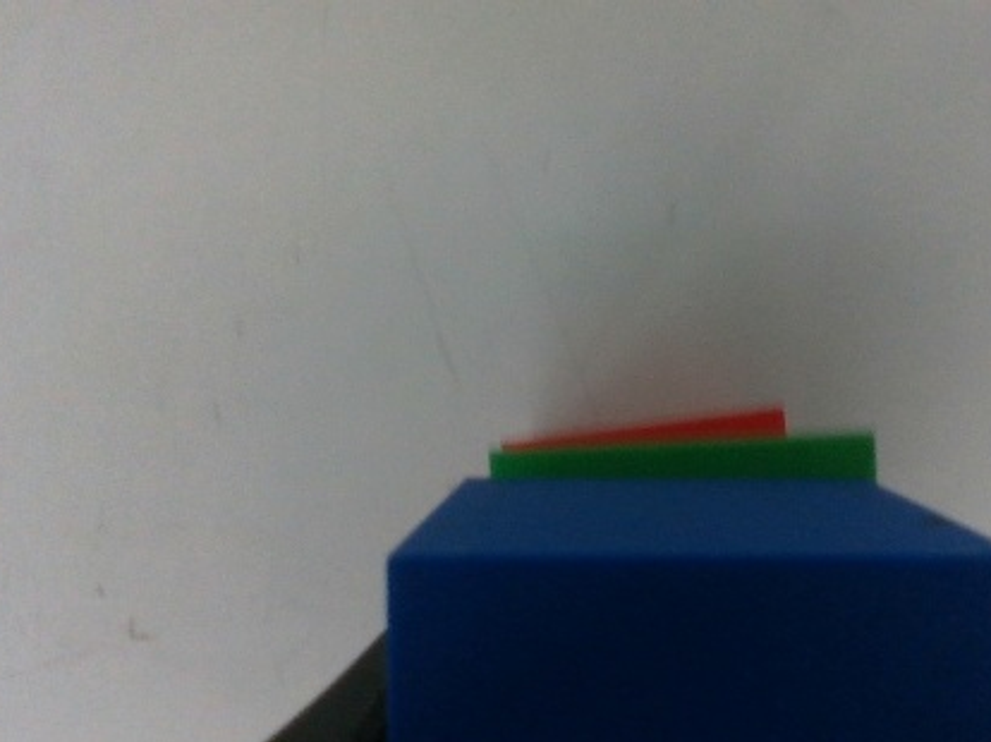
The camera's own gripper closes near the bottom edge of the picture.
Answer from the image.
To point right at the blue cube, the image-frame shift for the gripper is up.
